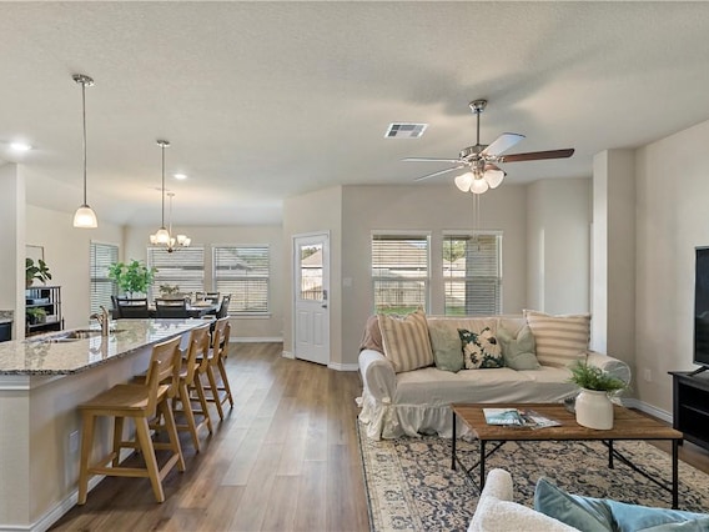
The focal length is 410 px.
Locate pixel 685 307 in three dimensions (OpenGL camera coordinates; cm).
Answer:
(294, -37, -374)

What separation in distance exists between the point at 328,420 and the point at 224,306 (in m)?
3.11

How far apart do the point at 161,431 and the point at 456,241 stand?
4.52 meters

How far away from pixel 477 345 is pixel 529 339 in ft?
1.73

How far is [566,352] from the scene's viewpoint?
12.4 feet

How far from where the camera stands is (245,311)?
821 centimetres

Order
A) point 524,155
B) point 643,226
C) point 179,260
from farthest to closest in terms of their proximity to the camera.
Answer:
point 179,260, point 643,226, point 524,155

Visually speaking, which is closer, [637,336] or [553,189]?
[637,336]

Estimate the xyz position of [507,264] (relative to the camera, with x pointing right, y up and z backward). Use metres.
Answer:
(2.24, 0.03, -6.09)

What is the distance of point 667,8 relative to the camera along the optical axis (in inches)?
79.6

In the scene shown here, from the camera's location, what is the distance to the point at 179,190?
5.97m

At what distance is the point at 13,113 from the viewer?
3.09 m

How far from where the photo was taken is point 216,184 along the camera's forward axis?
5.66m

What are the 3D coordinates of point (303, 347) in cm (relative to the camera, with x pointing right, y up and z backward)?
(-81, -130, -645)

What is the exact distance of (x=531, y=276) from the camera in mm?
5974

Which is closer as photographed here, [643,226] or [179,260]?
[643,226]

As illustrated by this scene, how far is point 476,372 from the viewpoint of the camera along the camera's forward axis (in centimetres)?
358

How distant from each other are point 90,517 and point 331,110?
308 cm

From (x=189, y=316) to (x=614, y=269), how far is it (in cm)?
521

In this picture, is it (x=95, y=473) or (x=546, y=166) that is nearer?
(x=95, y=473)

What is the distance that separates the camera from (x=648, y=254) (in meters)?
4.19

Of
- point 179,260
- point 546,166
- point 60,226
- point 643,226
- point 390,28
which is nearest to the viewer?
point 390,28

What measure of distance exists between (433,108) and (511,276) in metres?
3.65
